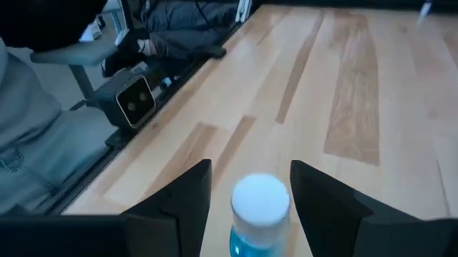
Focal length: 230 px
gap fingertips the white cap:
1 in
